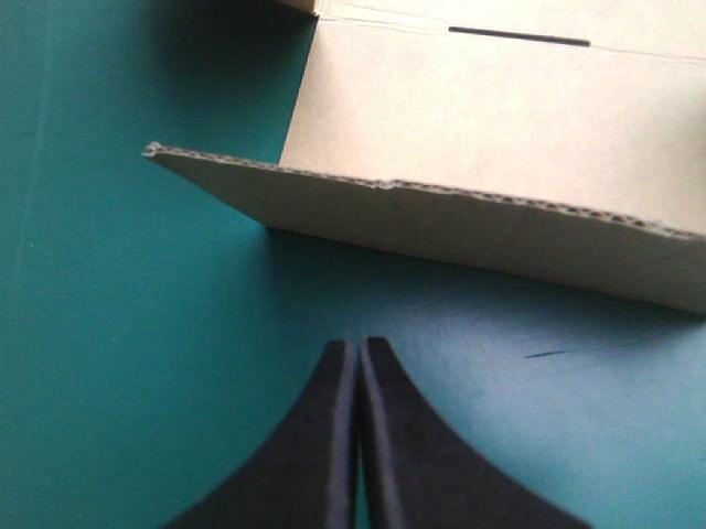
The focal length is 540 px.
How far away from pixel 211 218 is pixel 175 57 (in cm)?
8.5

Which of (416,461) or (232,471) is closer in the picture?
(416,461)

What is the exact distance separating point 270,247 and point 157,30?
128 mm

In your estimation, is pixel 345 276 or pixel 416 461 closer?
pixel 416 461

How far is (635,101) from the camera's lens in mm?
224

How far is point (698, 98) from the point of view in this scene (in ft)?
0.722

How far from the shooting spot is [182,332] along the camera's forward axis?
228 mm

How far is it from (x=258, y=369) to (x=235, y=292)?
1.32 inches

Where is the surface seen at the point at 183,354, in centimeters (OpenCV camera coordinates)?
(-6.8, 4.8, 22.5)

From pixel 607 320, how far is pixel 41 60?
0.286 m

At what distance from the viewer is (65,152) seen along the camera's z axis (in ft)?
0.851

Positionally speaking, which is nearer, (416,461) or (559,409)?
(416,461)

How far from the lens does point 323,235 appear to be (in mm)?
220

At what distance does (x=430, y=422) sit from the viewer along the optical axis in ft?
0.270

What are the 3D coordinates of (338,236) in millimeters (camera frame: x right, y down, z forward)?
(-4, 0, 214)

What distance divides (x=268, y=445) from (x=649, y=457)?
16.9 cm

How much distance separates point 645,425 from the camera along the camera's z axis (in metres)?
0.194

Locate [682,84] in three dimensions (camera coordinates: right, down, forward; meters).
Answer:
(0.135, -0.062, 0.223)

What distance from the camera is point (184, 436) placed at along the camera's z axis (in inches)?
8.52

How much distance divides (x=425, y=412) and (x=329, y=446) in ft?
0.057

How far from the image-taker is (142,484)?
0.214 m
